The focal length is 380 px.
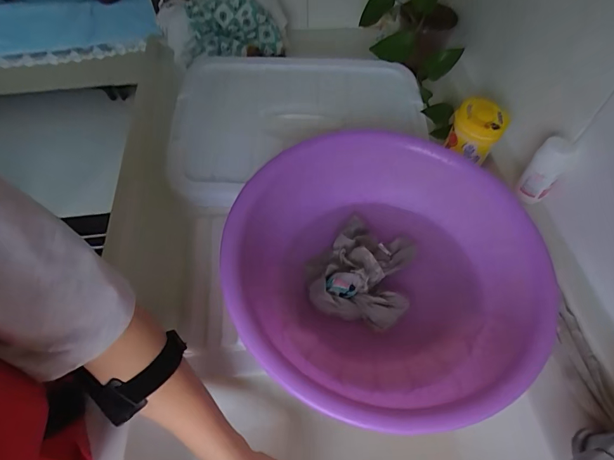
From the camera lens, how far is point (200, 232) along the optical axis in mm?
581

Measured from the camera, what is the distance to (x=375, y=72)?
727 mm

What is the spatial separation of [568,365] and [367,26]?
0.72 m

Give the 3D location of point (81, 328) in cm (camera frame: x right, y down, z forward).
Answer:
(-16.6, 7.3, 29.0)

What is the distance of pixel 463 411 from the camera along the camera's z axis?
0.31m

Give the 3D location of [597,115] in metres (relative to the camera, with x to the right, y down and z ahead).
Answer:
(0.350, -0.138, 0.442)

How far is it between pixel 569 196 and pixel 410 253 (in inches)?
9.35

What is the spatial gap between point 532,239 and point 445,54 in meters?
0.36

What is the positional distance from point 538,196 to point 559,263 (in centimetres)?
13.0

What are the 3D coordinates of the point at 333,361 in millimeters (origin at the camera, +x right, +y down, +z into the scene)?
(32, 153, 442)

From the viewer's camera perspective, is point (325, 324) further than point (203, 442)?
Yes

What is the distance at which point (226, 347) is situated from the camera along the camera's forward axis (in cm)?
45.4

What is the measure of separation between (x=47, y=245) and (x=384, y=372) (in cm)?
34.8

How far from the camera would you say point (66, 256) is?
0.27 m

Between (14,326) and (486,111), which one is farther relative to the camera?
(486,111)

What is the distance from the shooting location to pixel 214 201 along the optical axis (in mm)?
580

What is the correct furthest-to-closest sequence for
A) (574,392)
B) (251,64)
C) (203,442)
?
(251,64)
(574,392)
(203,442)

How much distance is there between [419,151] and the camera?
513mm

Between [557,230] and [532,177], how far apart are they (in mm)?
99

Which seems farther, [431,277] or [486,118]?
[486,118]

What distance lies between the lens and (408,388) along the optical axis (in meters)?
0.42

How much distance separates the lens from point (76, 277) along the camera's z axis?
0.919ft

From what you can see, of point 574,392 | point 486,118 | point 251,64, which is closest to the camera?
point 574,392
